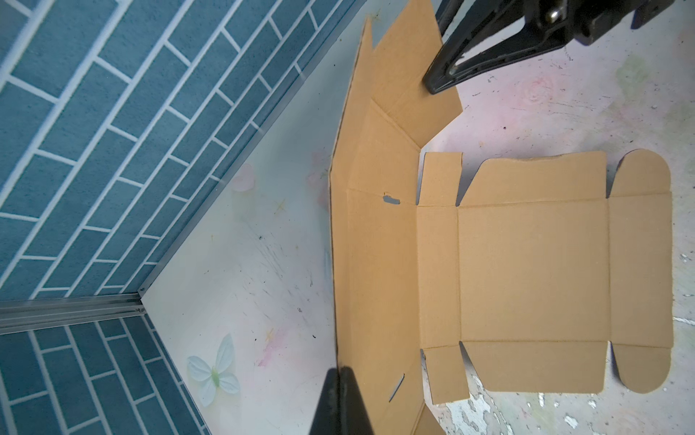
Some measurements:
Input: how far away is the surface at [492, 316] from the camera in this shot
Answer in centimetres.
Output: Maybe 25.4 centimetres.
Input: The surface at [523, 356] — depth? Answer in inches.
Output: Somewhere near 9.7 inches.
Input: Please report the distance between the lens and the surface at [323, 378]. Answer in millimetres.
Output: Roughly 357 millimetres from the viewpoint.
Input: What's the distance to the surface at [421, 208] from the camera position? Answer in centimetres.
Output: It's about 26.3 centimetres away.
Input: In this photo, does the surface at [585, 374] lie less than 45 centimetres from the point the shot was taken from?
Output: Yep
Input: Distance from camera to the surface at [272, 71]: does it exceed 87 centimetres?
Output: Nope
